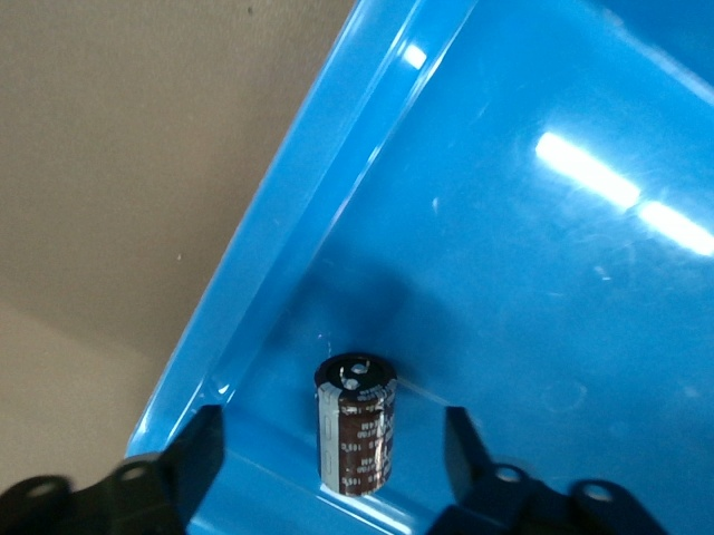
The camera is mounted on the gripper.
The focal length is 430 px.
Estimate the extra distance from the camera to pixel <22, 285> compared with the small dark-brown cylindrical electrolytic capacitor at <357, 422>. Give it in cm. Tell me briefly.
Around 2.9cm deeper.
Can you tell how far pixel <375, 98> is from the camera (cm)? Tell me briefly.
12.6cm.
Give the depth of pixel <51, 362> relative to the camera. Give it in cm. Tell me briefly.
Approximately 18.8cm.
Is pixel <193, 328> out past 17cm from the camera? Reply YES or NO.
NO.
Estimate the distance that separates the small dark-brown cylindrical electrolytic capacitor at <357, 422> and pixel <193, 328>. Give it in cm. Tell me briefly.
Around 6.2cm.
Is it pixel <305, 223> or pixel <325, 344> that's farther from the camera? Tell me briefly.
Farther: pixel <325, 344>
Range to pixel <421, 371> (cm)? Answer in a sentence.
It's about 16.9cm away.
